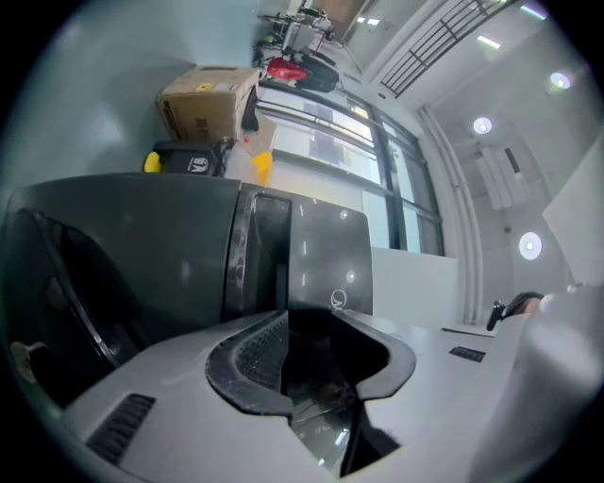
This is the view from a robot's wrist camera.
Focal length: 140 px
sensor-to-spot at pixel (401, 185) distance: 2.24 meters
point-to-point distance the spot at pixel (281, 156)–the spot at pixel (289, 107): 0.97 meters
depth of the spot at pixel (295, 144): 1.59 meters
